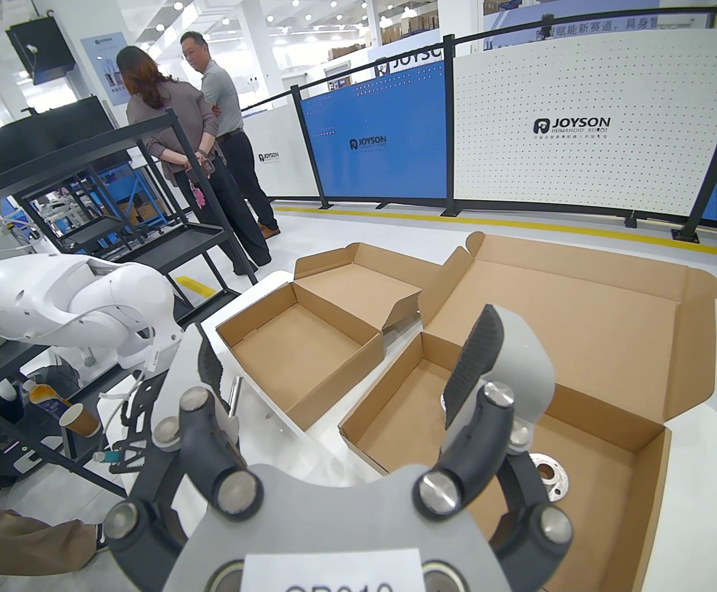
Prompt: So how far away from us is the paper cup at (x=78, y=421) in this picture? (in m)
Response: 0.661 m

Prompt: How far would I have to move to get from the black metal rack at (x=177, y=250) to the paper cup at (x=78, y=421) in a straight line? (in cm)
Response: 50.5 cm

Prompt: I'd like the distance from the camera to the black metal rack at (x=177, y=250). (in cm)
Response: 77.0 cm

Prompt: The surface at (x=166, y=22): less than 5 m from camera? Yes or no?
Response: yes

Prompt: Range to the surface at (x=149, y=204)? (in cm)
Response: 235.0 cm

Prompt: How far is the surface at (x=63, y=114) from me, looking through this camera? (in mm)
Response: 1991 mm

